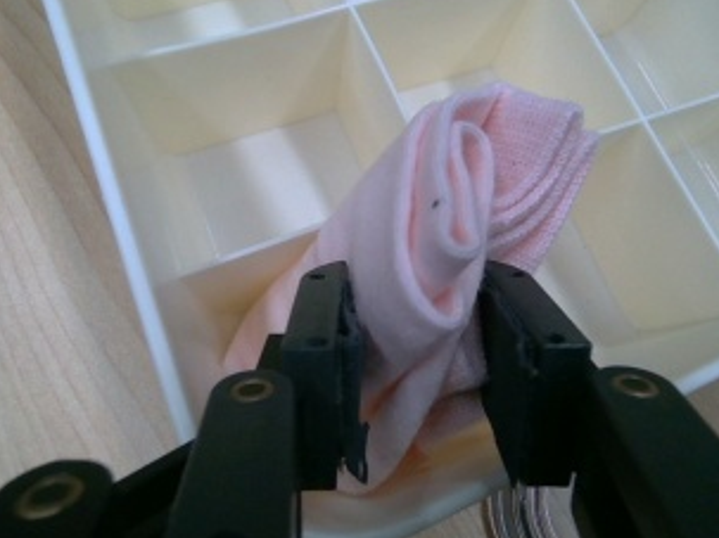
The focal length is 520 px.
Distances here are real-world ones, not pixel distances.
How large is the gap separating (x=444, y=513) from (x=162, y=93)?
125mm

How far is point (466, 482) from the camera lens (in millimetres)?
73

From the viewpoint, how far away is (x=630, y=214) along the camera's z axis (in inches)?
6.04

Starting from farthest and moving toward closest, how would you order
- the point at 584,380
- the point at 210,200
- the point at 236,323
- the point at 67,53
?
the point at 210,200 > the point at 236,323 > the point at 67,53 > the point at 584,380

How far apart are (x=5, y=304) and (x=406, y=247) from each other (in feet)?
0.44

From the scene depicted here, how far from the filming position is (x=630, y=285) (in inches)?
6.45

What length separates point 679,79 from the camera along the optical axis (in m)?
0.19

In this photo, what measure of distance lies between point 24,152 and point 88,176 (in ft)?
0.07

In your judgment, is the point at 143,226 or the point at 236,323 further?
the point at 236,323

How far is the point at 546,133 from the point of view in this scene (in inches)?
3.53

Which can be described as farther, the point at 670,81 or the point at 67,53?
the point at 670,81

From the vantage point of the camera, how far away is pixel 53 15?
0.09 m

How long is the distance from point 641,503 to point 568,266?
0.13m

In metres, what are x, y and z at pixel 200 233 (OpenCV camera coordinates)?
(-0.050, -0.011, 0.162)

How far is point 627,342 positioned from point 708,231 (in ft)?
0.16

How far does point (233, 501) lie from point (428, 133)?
0.203ft

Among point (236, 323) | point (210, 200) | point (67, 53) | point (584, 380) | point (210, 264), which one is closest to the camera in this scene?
point (584, 380)

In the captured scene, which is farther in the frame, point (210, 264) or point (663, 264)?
point (663, 264)

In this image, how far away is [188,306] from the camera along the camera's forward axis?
0.12 meters

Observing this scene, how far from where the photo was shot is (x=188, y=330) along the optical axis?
9.2cm

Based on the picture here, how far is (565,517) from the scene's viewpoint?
0.15 meters

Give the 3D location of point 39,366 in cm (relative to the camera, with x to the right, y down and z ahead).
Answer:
(-9.3, 2.8, 15.1)

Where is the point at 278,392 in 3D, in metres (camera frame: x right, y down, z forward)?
(-0.010, 0.016, 0.066)
